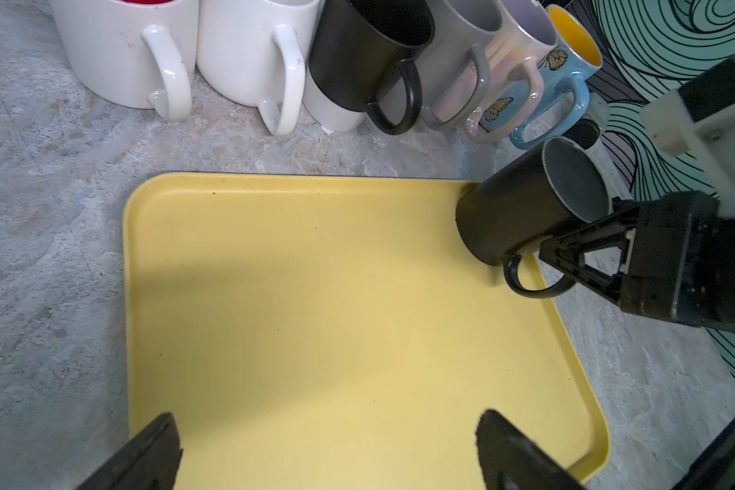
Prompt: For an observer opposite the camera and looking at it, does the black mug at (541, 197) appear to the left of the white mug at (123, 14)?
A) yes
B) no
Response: A

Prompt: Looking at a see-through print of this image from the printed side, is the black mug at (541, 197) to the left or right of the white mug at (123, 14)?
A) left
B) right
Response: B

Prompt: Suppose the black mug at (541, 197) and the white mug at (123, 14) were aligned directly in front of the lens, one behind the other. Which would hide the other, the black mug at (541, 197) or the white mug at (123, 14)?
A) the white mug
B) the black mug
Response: A

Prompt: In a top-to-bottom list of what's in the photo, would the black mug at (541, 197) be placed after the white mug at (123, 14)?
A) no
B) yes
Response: B

